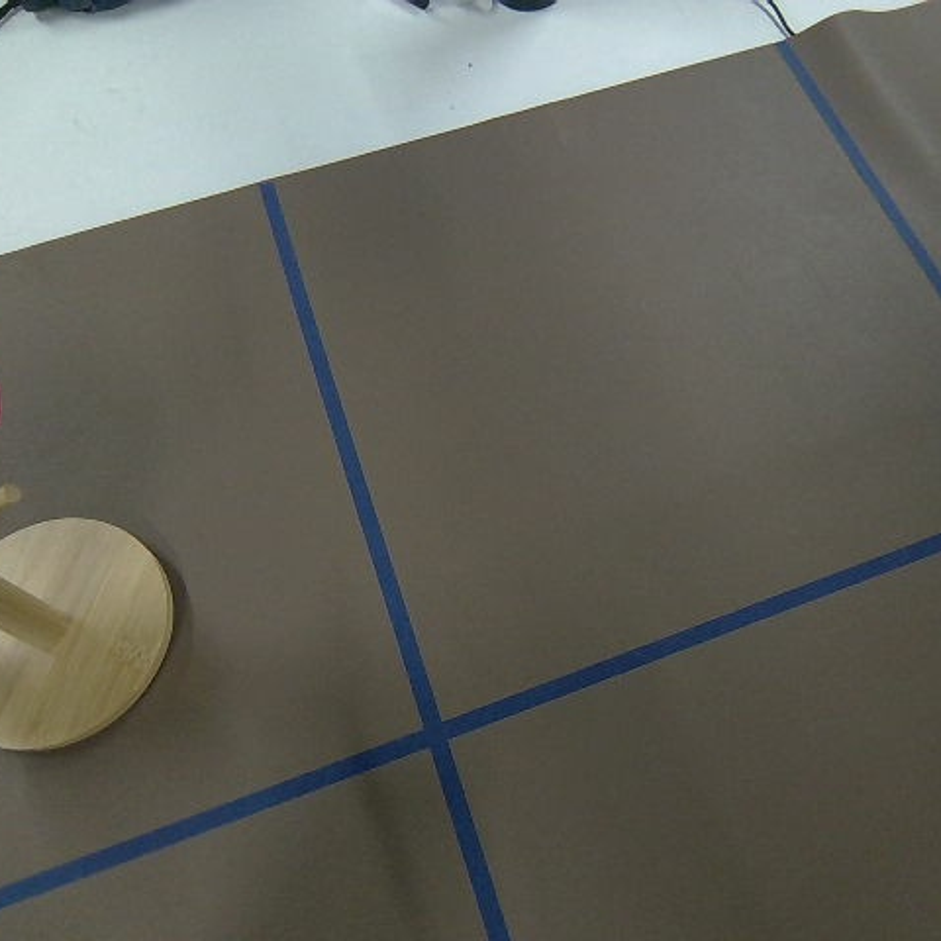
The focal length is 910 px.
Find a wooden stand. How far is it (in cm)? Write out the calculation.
Position in the image: (71, 593)
Edges: (55, 520), (55, 747)
Apparent span = 747 - 520 = 227 px
Real span ~ 12.7 cm
Distance = focal length * real span / apparent span = 910 * 12.7 / 227 = 50.9 cm
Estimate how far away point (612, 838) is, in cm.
46.4
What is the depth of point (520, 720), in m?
0.488
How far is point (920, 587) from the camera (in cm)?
52.1
